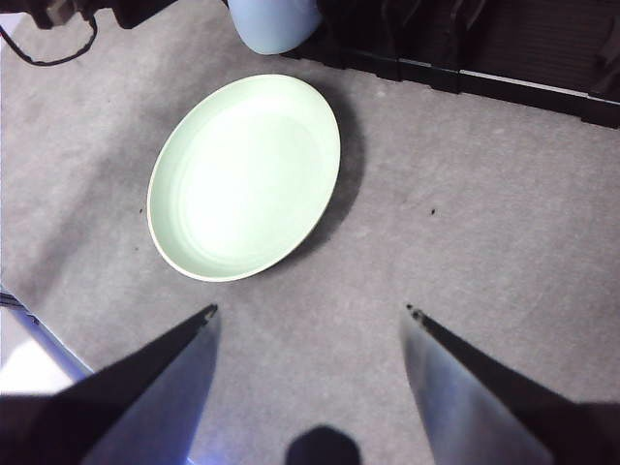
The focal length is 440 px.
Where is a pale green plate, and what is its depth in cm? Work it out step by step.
Location: (246, 169)
Edges: (164, 258), (323, 99)
Apparent span = sqrt((323 - 164)^2 + (258 - 99)^2) = 225 px
Real span: about 19.6 cm
Distance = focal length * real span / apparent span = 440 * 19.6 / 225 = 38.3 cm
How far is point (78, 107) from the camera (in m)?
0.569
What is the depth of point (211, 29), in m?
0.510
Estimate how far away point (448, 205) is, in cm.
32.4
